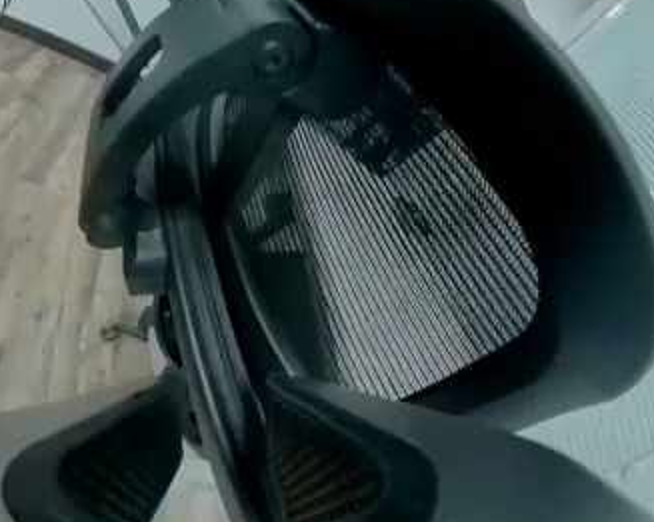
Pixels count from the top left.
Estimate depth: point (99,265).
83.6 centimetres

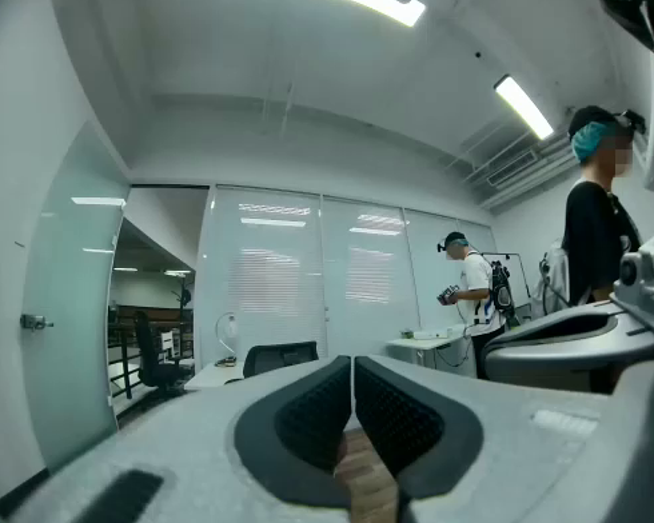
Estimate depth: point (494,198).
255.1 centimetres

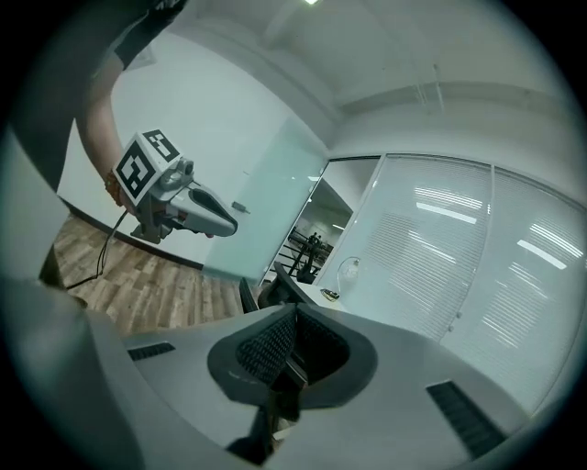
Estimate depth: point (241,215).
168.0 centimetres

